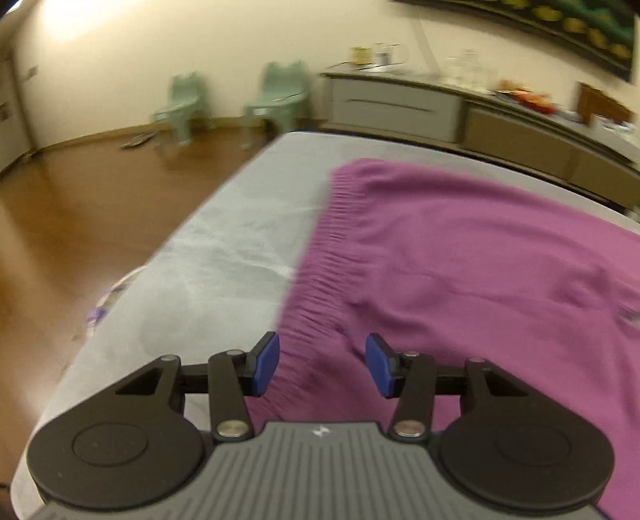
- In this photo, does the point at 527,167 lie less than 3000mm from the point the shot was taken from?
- yes
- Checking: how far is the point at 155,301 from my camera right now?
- 26.0cm
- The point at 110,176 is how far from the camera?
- 149.9cm
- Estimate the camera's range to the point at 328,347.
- 20.9cm
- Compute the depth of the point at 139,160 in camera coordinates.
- 160.1cm
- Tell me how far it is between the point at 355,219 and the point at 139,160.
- 191.6cm
